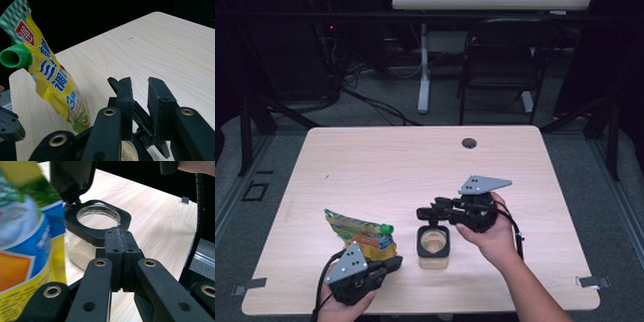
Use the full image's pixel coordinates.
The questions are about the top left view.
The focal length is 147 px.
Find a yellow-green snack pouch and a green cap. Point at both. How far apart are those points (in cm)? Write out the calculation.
Yellow-green snack pouch: pixel (56, 83), depth ≈ 18.6 cm
Green cap: pixel (13, 56), depth ≈ 12.9 cm
Offset across the image ≈ 2.7 cm
Depth offset = 18.6 - 12.9 = 5.7 cm
Straight-line distance = √(offset across the image² + depth offset²) = √(2.7² + 5.7²) = 6.3 cm
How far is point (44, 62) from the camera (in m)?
0.171
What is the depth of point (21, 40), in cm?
14.5
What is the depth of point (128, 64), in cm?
39.0
